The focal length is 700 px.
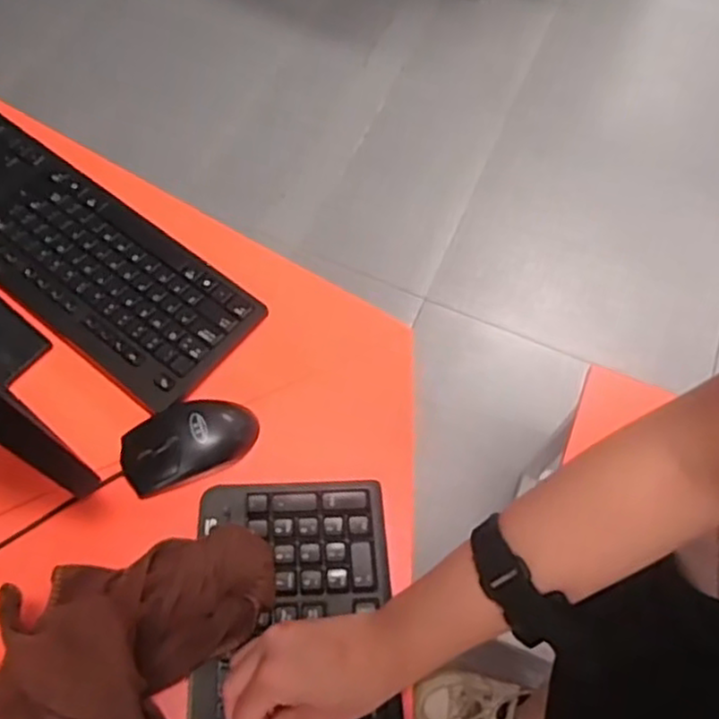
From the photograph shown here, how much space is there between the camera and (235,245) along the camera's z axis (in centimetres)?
66.7

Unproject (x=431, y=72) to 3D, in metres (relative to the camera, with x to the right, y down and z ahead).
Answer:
(0.203, -0.816, 1.993)

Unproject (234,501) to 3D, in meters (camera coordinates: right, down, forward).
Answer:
(-0.097, 0.110, 0.545)

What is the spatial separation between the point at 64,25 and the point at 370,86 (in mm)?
953

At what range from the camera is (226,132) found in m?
1.790

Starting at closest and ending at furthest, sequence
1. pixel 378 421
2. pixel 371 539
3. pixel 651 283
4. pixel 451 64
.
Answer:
pixel 371 539, pixel 378 421, pixel 651 283, pixel 451 64

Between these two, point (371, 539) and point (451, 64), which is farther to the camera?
point (451, 64)

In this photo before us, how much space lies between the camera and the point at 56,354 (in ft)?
2.010

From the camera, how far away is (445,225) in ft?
5.598

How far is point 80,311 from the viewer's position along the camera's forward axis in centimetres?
61.1

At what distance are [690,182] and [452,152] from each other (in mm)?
662

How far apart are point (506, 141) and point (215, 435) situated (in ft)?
5.107

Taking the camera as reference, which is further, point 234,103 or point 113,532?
point 234,103

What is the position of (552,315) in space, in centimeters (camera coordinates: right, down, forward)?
(44.0, -10.1, 163.1)

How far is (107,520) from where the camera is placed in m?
0.551

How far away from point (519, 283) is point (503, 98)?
63.7 centimetres

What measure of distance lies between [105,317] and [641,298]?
138.9 cm

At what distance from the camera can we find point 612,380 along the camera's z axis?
3.370 feet

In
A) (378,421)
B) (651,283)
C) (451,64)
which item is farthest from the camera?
(451,64)

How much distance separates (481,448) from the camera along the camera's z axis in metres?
1.458

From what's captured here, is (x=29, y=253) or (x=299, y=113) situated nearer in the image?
(x=29, y=253)

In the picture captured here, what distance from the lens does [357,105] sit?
188.2cm

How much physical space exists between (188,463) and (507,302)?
120.0cm
